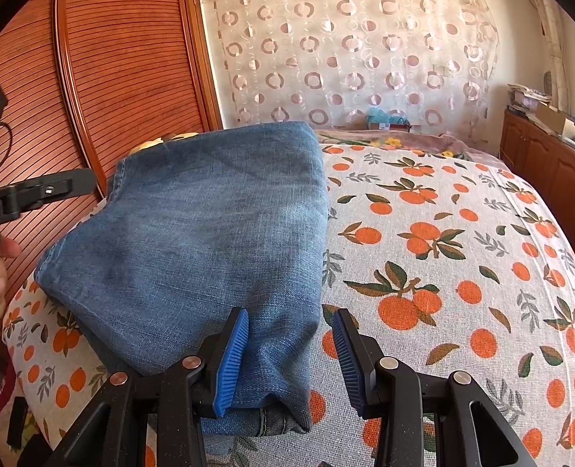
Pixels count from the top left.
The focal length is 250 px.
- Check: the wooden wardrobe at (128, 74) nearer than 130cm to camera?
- yep
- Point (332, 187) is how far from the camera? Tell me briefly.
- Around 27.5cm.
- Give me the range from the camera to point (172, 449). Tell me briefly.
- I'd say 3.9cm.
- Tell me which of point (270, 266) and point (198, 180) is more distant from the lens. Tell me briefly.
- Point (198, 180) is further.
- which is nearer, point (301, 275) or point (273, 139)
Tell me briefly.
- Point (301, 275) sits closer.
